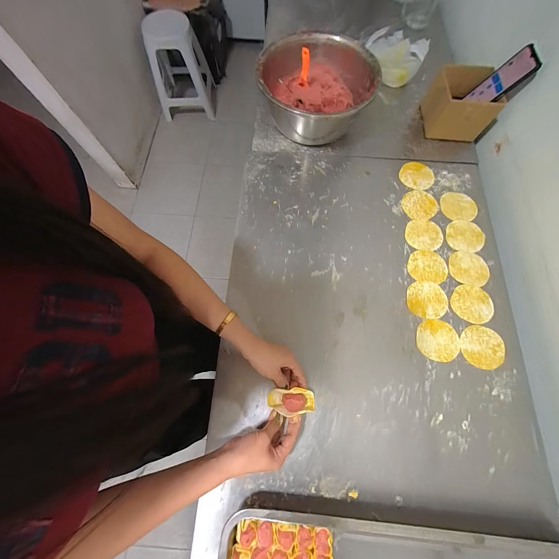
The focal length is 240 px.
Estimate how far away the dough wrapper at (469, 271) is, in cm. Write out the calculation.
Opposite edges: (448, 268), (489, 268)
Real size ≈ 9.1 cm
Size in pixels = 489 - 448 = 41 px
Distance from the camera = focal length × real size / size in pixels = 240 × 9.1 / 41 = 53.3 cm
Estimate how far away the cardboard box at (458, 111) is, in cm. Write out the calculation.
Opposite edges: (419, 104), (505, 104)
Real size ≈ 22.5 cm
Size in pixels = 505 - 419 = 86 px
Distance from the camera = focal length × real size / size in pixels = 240 × 22.5 / 86 = 62.8 cm
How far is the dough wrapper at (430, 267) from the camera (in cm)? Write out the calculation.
Opposite edges: (406, 267), (447, 267)
Real size ≈ 9.1 cm
Size in pixels = 447 - 406 = 41 px
Distance from the camera = focal length × real size / size in pixels = 240 × 9.1 / 41 = 53.3 cm
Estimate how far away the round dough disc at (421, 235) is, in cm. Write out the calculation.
Opposite edges: (404, 236), (443, 236)
Real size ≈ 9.1 cm
Size in pixels = 443 - 404 = 39 px
Distance from the camera = focal length × real size / size in pixels = 240 × 9.1 / 39 = 56.0 cm
